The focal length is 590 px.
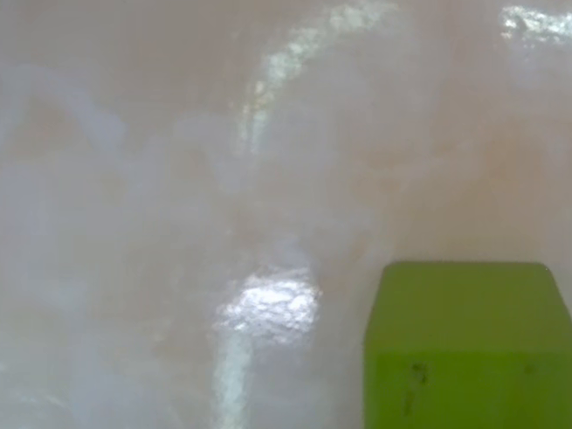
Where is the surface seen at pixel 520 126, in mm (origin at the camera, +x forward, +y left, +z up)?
(94, -40, 14)

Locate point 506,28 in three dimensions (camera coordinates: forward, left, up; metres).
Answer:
(0.090, -0.036, 0.029)

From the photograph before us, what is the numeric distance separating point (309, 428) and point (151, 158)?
0.055 metres

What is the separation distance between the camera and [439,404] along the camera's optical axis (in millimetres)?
75

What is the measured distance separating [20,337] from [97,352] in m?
0.014

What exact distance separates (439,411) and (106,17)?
8.1 cm

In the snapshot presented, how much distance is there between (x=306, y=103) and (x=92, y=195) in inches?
1.63

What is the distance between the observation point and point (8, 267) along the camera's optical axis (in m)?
0.128

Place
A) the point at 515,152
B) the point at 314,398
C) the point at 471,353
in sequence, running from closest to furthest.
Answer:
1. the point at 471,353
2. the point at 515,152
3. the point at 314,398

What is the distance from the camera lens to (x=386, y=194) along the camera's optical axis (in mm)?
104

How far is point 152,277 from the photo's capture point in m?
0.121

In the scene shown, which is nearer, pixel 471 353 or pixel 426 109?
pixel 471 353

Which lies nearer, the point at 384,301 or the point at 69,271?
the point at 384,301

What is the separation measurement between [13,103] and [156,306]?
4.1 cm

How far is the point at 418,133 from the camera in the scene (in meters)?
0.099

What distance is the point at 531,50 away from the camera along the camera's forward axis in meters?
0.090

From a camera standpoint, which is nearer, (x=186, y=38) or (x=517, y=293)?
(x=517, y=293)

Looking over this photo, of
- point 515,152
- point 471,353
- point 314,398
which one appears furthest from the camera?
point 314,398

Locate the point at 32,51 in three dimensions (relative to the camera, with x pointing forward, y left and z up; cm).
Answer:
(11.5, 4.1, 2.7)

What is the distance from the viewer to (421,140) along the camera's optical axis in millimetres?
100

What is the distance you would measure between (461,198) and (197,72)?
0.050 metres

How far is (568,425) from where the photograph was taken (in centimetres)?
7.2

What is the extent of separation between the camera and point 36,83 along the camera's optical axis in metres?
0.117
